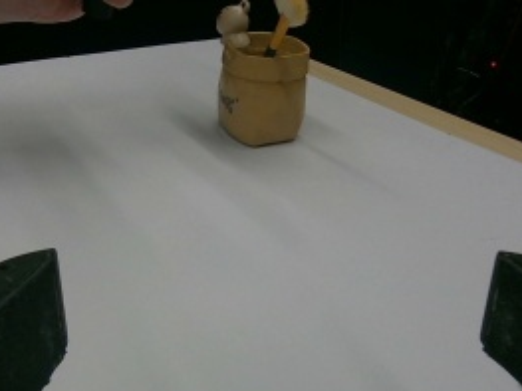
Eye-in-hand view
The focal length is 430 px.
In reality, the tan pouch is 7.2 cm wide.
